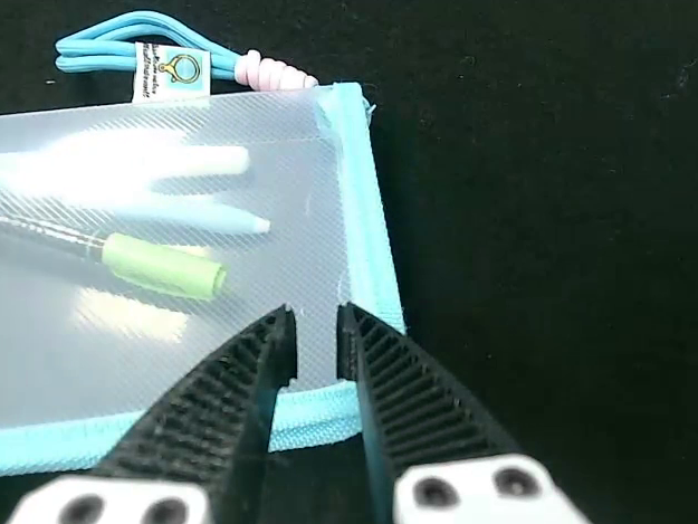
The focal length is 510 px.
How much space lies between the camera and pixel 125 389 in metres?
0.16

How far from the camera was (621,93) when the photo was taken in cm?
22.7

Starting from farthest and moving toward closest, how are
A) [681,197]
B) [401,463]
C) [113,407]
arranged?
[681,197], [113,407], [401,463]

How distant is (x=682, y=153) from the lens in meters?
0.21

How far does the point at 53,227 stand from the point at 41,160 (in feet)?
0.10

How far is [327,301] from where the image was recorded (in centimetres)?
17.3

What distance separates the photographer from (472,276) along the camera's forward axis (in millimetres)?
189

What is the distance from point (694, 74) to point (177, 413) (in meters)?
0.26

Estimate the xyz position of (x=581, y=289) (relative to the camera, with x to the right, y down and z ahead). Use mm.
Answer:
(85, 10, 188)

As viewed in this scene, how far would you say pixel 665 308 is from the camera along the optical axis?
186 millimetres

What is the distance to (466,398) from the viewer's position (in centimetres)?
10.2

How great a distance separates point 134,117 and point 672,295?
0.21 m

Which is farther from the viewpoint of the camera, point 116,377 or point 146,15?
point 146,15

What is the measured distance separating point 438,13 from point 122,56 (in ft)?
0.48

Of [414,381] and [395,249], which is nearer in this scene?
[414,381]

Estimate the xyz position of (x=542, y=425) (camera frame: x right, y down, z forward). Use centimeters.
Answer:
(6.3, 5.3, 16.8)

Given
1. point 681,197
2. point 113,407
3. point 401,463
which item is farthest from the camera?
point 681,197

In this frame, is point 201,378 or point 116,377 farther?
point 116,377

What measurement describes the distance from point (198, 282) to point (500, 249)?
0.367 ft

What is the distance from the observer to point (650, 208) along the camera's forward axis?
203 mm

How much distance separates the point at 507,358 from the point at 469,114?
0.349 ft

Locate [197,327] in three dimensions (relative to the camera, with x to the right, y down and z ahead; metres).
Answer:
(-0.051, 0.022, 0.169)

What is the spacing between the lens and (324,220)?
18.3 cm
